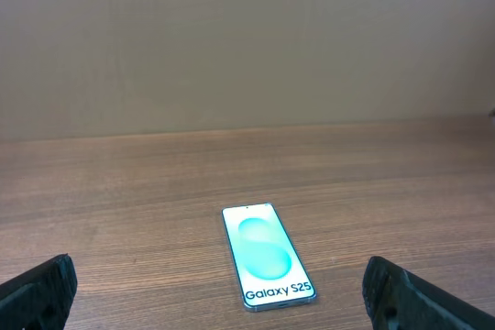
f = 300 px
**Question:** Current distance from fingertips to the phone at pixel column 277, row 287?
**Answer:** Roughly 8.5 in.

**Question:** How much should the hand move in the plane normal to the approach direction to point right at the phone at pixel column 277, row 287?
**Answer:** Right 2.0 in and down 6.3 in.

